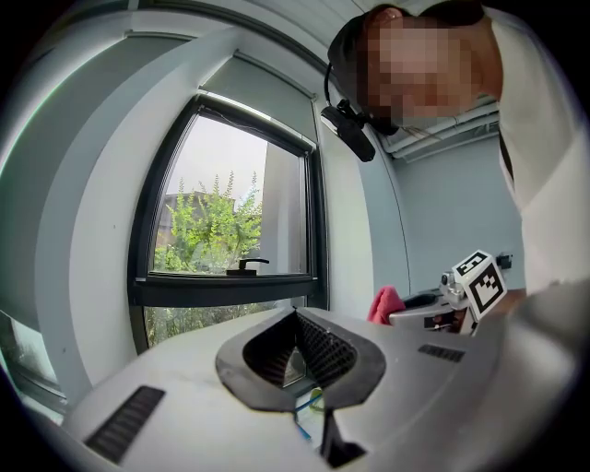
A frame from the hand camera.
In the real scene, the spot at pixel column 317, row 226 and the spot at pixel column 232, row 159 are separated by 54.2 cm, point to point.
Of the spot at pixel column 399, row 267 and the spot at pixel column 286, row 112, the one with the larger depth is the spot at pixel column 399, row 267.
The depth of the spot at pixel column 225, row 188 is 56.1 cm.
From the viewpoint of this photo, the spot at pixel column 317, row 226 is 71.8 cm away.
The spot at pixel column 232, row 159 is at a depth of 59.5 cm.
